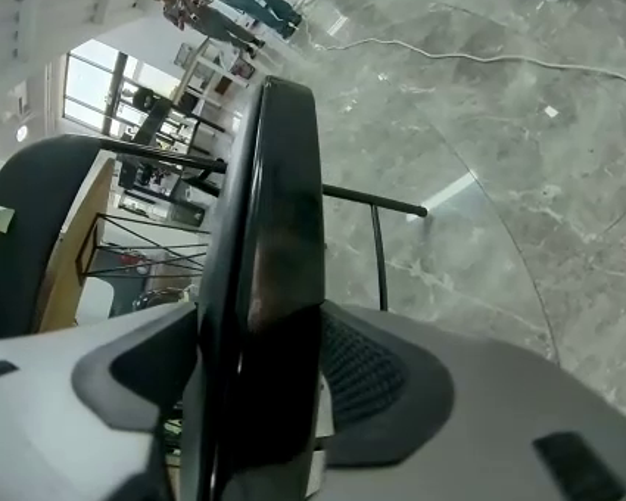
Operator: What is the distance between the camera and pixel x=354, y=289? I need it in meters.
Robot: about 0.666 m
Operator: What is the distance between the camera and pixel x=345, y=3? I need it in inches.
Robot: about 38.1 in
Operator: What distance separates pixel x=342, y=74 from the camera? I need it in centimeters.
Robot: about 88.2 cm
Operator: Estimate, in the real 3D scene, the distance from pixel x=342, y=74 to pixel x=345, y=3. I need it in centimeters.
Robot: about 79.7 cm
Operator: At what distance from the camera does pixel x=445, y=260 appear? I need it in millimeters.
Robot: about 501 mm
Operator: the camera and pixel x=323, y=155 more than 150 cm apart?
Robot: no
